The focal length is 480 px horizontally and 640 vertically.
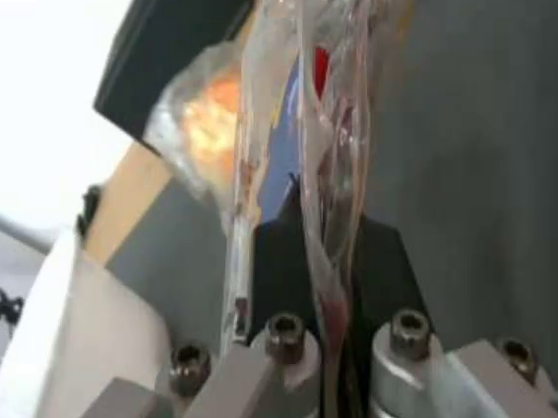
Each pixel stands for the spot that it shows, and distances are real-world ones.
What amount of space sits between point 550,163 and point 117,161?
76.8cm

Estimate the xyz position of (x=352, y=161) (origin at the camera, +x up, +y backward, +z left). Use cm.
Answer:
(0.9, -12.0, -1.9)

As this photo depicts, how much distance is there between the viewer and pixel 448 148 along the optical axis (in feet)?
0.710

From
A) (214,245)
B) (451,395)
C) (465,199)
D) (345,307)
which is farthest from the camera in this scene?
(214,245)

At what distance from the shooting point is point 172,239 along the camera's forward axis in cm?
46.2

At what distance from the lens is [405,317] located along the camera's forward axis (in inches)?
3.83

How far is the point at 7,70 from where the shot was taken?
740 mm

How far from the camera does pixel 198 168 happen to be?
0.338 m

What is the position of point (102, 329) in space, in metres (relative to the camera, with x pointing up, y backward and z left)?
(-0.062, -0.323, 0.120)

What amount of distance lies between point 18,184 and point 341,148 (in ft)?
3.005

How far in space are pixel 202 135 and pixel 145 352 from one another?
125mm

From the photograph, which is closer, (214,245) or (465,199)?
(465,199)

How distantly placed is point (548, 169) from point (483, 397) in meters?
0.125

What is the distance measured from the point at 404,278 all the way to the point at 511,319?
79 millimetres

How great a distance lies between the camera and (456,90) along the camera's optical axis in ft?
0.734

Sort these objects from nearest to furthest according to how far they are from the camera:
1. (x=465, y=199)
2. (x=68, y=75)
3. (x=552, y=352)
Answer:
1. (x=552, y=352)
2. (x=465, y=199)
3. (x=68, y=75)

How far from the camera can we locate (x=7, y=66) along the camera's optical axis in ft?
2.412

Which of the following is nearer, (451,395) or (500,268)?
(451,395)

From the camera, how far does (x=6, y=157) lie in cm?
84.8

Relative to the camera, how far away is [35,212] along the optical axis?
92.6 cm

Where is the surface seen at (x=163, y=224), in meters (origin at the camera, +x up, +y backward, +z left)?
(-0.013, -0.502, 0.121)

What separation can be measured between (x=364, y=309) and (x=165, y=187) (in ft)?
1.521

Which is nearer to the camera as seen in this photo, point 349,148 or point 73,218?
point 349,148
